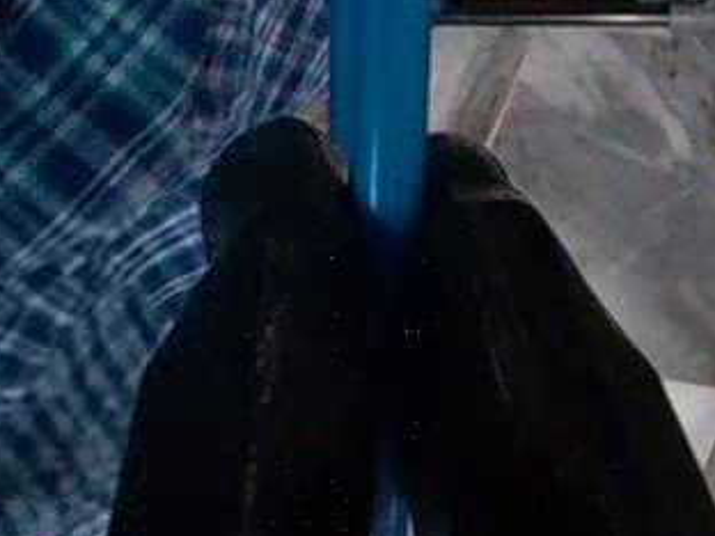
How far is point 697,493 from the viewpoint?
6.4 centimetres

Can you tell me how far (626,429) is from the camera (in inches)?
2.52

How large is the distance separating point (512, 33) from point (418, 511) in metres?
0.77

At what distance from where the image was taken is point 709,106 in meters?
0.76

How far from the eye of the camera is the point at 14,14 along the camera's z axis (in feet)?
0.48

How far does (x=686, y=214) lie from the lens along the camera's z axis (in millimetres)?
750

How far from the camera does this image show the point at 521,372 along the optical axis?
0.212 feet

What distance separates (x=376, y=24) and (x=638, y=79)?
0.75 m

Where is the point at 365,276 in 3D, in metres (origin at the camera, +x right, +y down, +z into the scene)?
(0.001, 0.000, 0.079)

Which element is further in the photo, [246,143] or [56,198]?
[56,198]

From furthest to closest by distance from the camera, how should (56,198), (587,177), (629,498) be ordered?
(587,177) > (56,198) > (629,498)

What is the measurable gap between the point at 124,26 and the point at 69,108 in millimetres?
18

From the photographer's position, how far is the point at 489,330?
0.220 ft

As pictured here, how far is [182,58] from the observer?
0.560ft

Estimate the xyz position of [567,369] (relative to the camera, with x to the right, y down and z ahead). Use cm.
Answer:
(1.4, 0.7, 6.5)

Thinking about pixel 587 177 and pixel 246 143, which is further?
pixel 587 177

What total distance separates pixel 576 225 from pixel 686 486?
0.71 m

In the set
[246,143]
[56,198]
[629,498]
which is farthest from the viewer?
[56,198]

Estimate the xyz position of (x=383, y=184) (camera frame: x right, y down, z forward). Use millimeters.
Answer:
(2, -7, 78)

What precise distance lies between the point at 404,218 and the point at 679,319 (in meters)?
0.70

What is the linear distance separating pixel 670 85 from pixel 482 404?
766 millimetres

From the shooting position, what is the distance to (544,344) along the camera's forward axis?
0.218 ft
